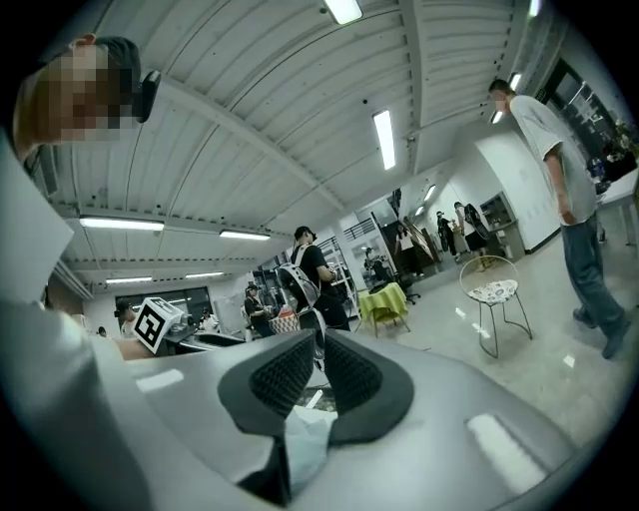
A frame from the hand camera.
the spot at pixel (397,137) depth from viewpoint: 81.2 inches
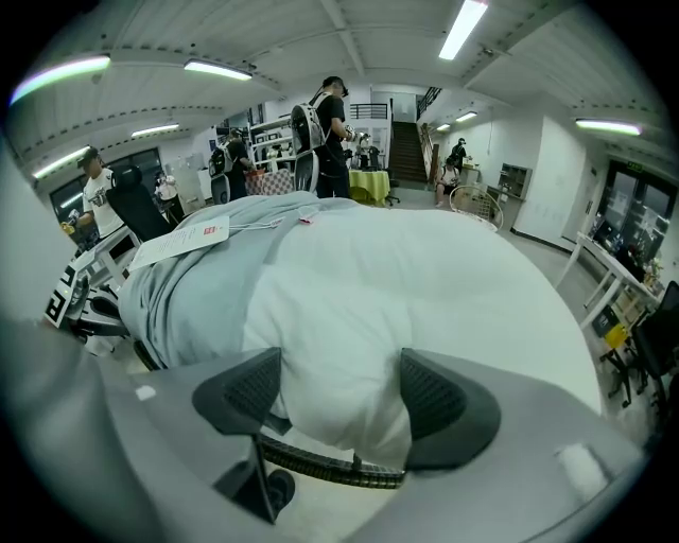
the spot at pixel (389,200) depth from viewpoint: 122.9 inches
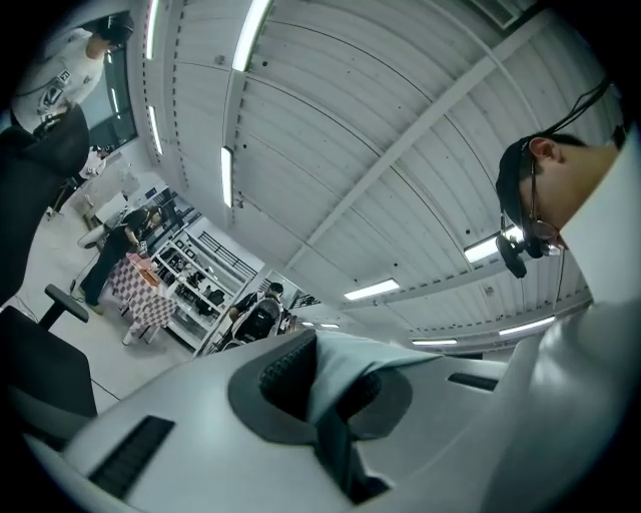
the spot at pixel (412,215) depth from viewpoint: 64.5 inches
